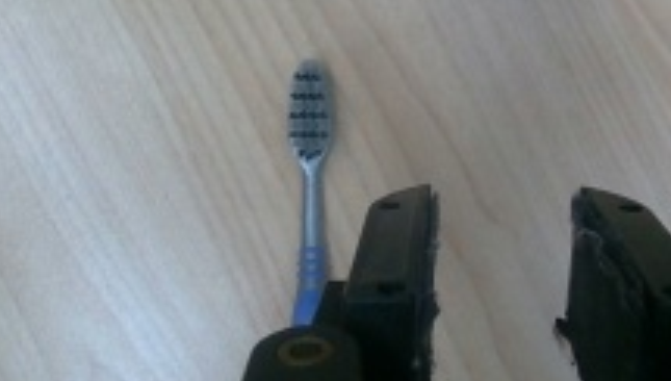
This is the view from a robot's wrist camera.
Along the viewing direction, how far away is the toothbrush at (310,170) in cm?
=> 21.2 cm.
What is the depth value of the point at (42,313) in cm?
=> 21.3 cm.
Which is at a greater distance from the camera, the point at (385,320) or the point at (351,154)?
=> The point at (351,154).
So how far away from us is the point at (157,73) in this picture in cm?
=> 21.5 cm.
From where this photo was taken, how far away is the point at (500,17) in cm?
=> 21.8 cm.
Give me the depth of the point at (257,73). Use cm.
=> 21.6 cm.
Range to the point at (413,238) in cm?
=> 8.8 cm.
